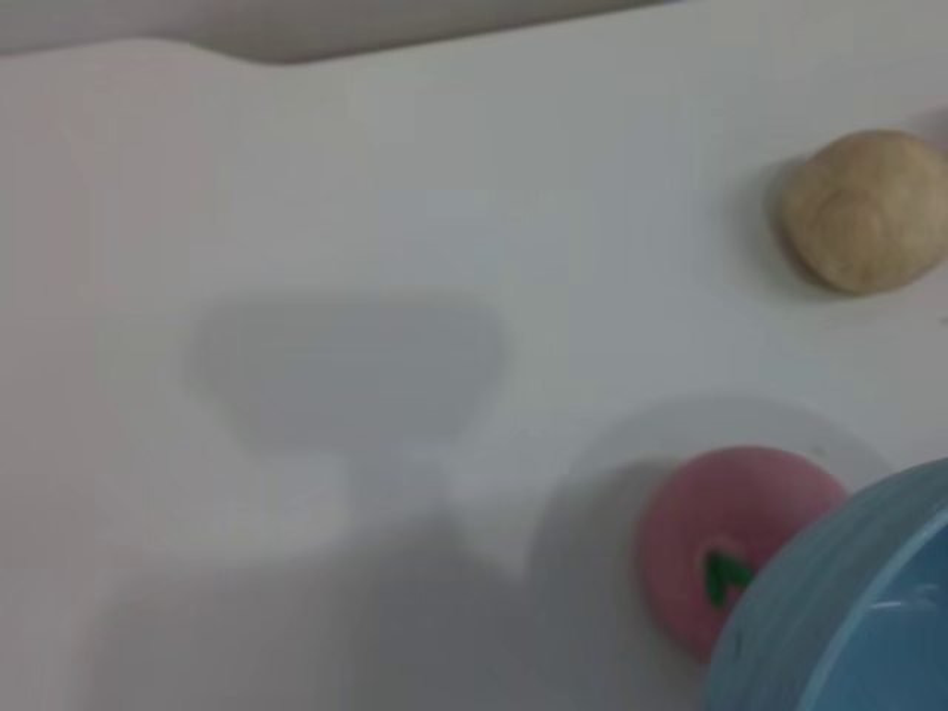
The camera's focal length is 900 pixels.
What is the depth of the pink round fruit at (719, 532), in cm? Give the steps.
Actual size ≈ 6.0 cm
Endpoints: (653, 610), (788, 452)
Apparent size = √((788 − 653)² + (610 − 452)²) = 208 px
Depth = focal length × actual size ÷ apparent size = 900 × 6.0 ÷ 208 = 26.0 cm
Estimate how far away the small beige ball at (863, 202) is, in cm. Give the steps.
Actual size ≈ 5.5 cm
Endpoints: (863, 132), (863, 292)
Apparent size = 292 − 132 = 160 px
Depth = focal length × actual size ÷ apparent size = 900 × 5.5 ÷ 160 = 30.9 cm
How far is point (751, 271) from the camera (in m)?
0.33
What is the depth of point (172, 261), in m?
0.30
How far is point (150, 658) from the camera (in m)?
0.25
